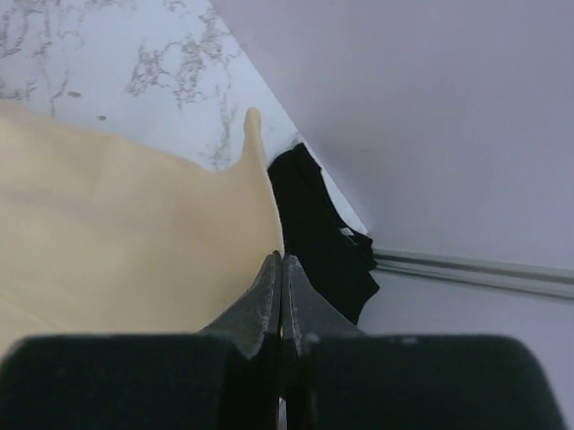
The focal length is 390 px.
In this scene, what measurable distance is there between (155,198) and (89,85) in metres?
0.116

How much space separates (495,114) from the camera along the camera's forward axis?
0.324 metres

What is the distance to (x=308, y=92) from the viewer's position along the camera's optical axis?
0.424 metres

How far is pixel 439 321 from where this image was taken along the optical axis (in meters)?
0.509

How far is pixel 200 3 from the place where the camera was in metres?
0.384

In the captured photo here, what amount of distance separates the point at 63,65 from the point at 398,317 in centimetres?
49.6

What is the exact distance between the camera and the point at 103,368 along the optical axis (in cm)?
3.2

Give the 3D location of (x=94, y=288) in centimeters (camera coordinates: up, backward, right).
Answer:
(-5.6, -29.2, -14.7)

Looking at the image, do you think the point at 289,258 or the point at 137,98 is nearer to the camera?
the point at 289,258

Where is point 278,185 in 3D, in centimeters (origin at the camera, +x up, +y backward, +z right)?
(3.4, -43.5, -0.9)

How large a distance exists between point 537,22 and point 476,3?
0.136ft

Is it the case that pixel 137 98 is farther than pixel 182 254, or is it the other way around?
pixel 137 98

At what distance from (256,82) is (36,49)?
0.216m

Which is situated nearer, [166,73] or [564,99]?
[564,99]

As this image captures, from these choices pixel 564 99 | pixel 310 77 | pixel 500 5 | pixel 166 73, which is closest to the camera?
pixel 500 5

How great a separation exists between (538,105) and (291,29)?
0.226 m

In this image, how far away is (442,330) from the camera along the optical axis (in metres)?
0.498

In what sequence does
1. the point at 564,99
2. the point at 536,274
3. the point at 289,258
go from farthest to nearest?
1. the point at 536,274
2. the point at 564,99
3. the point at 289,258

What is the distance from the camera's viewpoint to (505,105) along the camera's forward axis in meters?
0.312

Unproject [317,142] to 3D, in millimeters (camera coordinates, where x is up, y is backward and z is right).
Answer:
(92, -487, 39)

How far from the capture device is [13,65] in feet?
0.920

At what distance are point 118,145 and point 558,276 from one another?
1.573ft

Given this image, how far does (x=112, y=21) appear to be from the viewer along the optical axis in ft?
1.072
